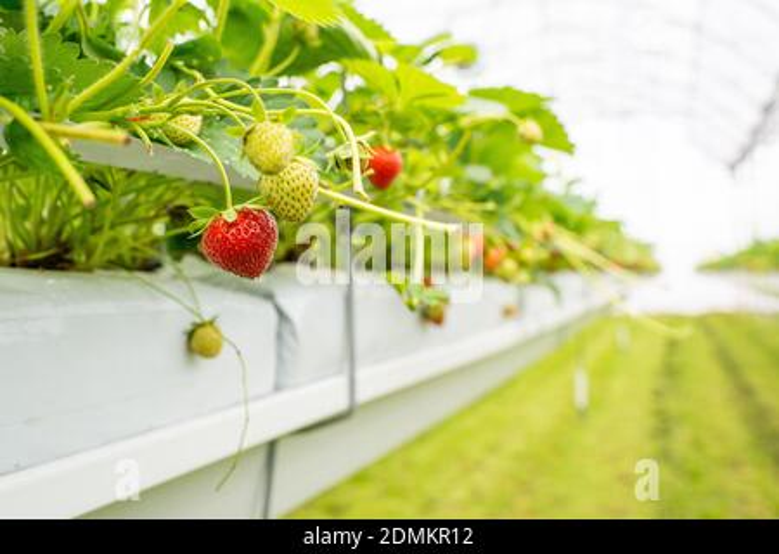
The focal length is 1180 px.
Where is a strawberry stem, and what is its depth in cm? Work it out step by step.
Pixel: (386, 212)
Opposite edges: (319, 193), (454, 231)
Size in the image = √((454 - 319)² + (231 - 193)²) = 140 px
Real size ≈ 6.5 cm
Depth = focal length · real size / size in the image = 1180 · 6.5 / 140 = 54.8 cm
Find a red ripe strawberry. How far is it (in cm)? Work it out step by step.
Pixel: (241, 243)
Opposite edges: (201, 250), (277, 236)
Size in the image = √((277 - 201)² + (250 - 236)²) = 77 px
Real size ≈ 3.6 cm
Depth = focal length · real size / size in the image = 1180 · 3.6 / 77 = 55.2 cm
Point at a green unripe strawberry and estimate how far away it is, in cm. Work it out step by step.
Pixel: (291, 191)
Opposite edges: (274, 212), (312, 165)
Size in the image = √((312 - 274)² + (212 - 165)²) = 60 px
Real size ≈ 2.6 cm
Depth = focal length · real size / size in the image = 1180 · 2.6 / 60 = 51.1 cm
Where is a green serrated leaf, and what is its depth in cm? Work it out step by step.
Pixel: (424, 89)
Opposite edges: (395, 75), (461, 103)
Size in the image = √((461 - 395)² + (103 - 75)²) = 72 px
Real size ≈ 4.7 cm
Depth = focal length · real size / size in the image = 1180 · 4.7 / 72 = 77.0 cm
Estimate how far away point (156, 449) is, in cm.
70.1
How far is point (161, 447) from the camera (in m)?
0.706
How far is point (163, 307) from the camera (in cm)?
73.5
